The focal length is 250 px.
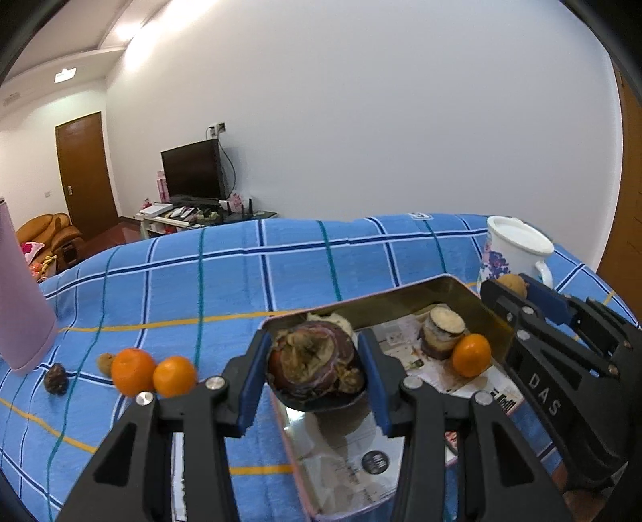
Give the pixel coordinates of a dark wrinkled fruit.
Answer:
[55,378]

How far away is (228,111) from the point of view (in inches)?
53.24

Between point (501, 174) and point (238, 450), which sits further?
point (501, 174)

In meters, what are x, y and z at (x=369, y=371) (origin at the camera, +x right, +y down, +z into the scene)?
(0.022, 0.038, 0.089)

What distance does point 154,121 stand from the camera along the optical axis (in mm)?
1741

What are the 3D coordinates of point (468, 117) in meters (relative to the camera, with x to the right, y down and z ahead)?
(0.687, -0.701, 0.766)

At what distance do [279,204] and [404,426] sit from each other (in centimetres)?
157.5

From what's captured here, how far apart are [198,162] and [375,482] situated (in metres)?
1.904

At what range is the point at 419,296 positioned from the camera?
0.234 metres

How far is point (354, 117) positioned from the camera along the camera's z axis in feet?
3.423

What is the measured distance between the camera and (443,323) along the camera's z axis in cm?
18.4

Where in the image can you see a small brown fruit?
(104, 362)

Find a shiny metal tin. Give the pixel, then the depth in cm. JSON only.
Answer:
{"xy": [453, 281], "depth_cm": 22.6}

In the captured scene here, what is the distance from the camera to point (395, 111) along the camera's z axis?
3.056ft

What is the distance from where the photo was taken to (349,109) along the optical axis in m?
1.030

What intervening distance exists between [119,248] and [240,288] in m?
0.215

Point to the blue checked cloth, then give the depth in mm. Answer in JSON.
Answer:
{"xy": [240, 281], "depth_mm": 272}

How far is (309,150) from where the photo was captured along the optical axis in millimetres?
1252

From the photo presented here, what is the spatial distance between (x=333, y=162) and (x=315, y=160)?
0.107 meters

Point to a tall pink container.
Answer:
[20,304]

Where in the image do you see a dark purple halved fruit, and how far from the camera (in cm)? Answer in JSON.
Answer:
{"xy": [316, 357], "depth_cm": 9.5}

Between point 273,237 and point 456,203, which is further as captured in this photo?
point 456,203

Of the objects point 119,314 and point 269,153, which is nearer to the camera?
point 119,314
